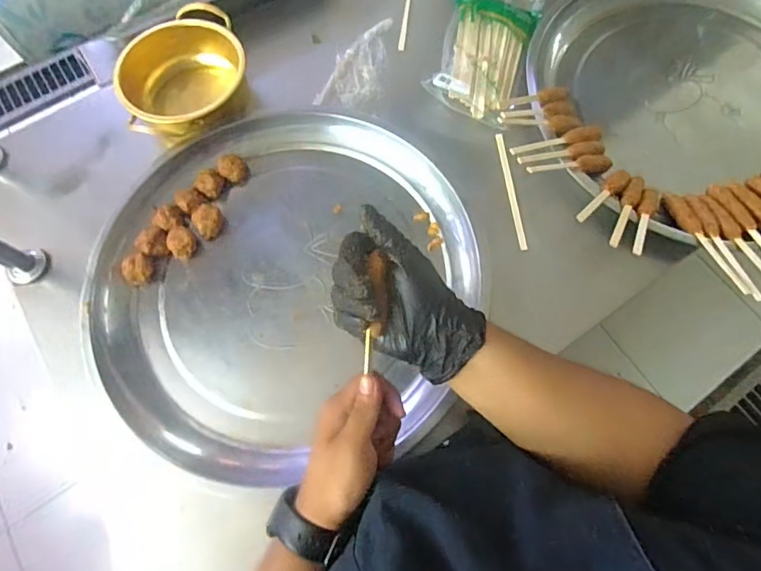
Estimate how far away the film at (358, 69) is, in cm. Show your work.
Opposite edges: (389, 17), (340, 108)
Real size ≈ 15.9 cm
Size in pixels = sqrt((389 - 340)^2 + (108 - 17)^2) = 103 px
Focal length ≈ 500 px
Distance from the camera = focal length * real size / size in pixels = 500 * 15.9 / 103 = 77.2 cm
